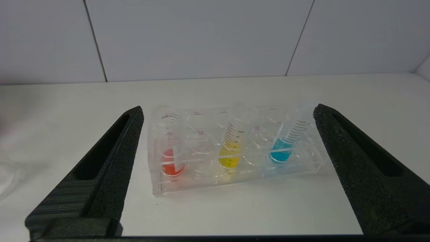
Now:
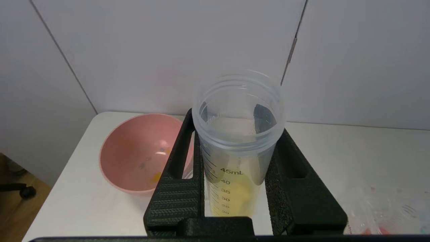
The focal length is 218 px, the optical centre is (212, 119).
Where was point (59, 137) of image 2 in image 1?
out of view
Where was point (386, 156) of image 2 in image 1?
[220, 100]
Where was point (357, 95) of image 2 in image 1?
[181, 40]
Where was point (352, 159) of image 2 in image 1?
[186, 106]
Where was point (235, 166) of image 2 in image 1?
moved
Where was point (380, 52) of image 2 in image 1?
out of view
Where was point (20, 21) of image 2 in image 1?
out of view
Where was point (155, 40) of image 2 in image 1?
out of view
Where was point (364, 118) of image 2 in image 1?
[202, 69]
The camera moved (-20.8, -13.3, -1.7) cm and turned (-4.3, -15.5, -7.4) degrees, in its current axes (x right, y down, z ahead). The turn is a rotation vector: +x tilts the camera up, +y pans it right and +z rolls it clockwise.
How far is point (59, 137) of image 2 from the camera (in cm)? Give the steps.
Same point in image 1: out of view, so can't triangulate
Estimated depth ~ 60.9 cm
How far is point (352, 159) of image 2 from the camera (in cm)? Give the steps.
Same point in image 1: (186, 106)
Lens distortion: small
Without the rotation = (186, 106) rotated by (4.3, 15.5, 7.4) degrees = (248, 90)
Disparity in x = 248 - 352 = -104 px
Pixels from centre = 248 - 212 = 36 px
Depth = (focal length * move right - pixels from centre * move ahead) / disparity = (218 * (-20.8) - 36 * (-1.7)) / (-104) = (-4534.4 - (-61.2)) / (-104) = -4473.2 / (-104) = 43.0 cm
